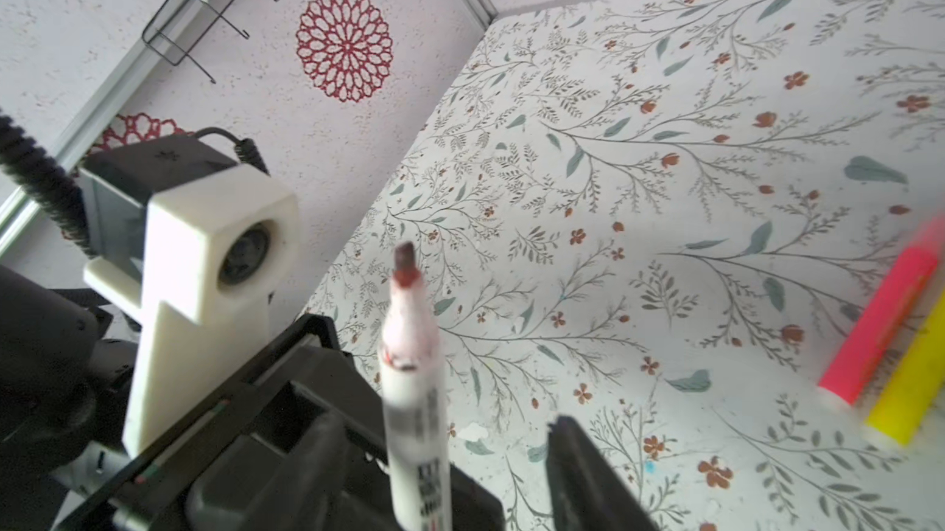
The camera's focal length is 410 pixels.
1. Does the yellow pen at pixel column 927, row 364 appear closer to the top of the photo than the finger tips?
yes
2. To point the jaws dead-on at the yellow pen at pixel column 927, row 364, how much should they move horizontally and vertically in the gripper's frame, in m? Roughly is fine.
right 0.25 / down 0.07
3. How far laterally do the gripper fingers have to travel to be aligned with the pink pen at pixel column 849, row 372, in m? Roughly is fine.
right 0.22
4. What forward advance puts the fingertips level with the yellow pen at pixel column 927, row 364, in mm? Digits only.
87
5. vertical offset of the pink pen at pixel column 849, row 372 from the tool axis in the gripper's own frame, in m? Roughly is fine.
down 0.09
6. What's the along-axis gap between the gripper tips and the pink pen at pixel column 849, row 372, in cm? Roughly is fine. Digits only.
10
